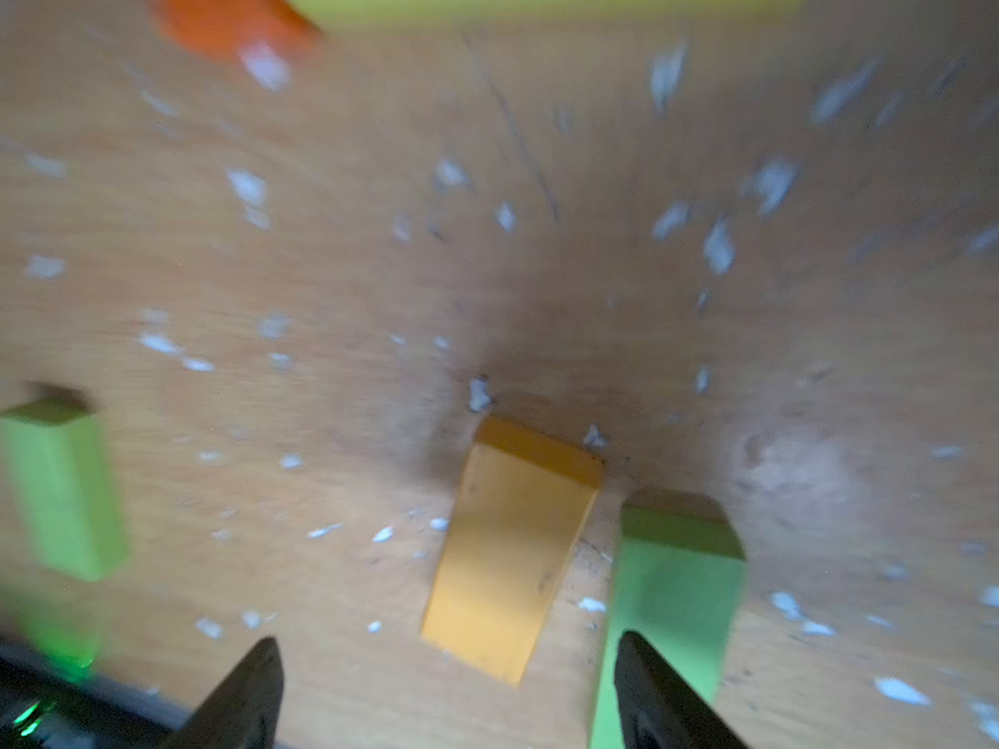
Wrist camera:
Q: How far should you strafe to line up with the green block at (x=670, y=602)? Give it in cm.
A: 5 centimeters to the right
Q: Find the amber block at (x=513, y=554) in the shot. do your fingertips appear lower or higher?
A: lower
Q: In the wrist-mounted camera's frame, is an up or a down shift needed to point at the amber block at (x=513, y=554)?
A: up
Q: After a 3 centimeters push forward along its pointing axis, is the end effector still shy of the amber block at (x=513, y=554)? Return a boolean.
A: false
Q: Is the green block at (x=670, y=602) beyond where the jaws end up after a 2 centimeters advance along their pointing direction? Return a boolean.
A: false
